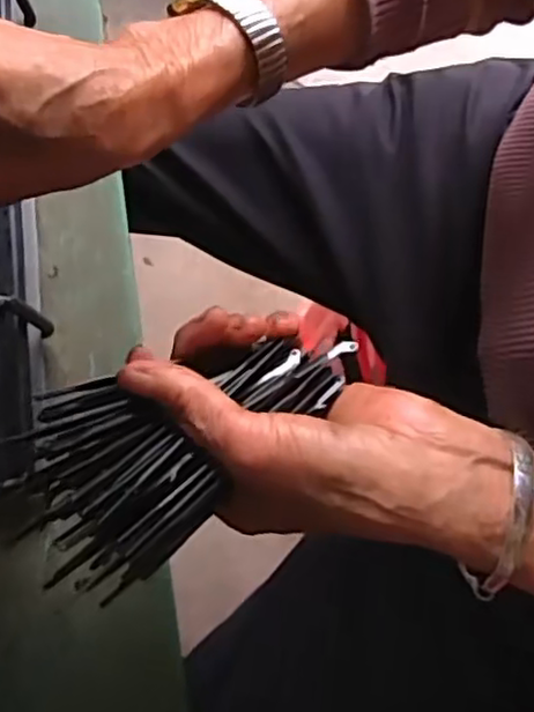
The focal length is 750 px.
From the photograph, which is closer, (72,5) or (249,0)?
(249,0)

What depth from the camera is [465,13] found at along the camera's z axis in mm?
348

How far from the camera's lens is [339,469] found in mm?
280

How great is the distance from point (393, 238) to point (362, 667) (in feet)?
0.930

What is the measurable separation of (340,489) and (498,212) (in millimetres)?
232

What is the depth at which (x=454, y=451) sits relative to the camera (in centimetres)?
28.9

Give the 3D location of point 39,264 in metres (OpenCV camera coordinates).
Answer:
(-0.138, -0.056, 0.444)

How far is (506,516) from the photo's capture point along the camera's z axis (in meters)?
0.282

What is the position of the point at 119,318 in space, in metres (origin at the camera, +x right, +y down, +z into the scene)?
(-0.089, -0.024, 0.452)

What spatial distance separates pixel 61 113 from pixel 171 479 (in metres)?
0.146

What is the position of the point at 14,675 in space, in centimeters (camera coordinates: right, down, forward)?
(-13.3, 16.3, 42.0)

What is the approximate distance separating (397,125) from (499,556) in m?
0.317

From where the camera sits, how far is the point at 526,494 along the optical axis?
288 mm

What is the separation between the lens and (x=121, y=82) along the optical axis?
0.847 feet

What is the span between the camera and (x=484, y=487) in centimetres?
28.4

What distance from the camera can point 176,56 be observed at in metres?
0.277

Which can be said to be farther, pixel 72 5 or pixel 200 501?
pixel 72 5

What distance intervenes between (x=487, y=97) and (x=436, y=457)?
12.44 inches

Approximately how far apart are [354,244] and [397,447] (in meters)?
0.264

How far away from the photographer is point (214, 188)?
0.555m
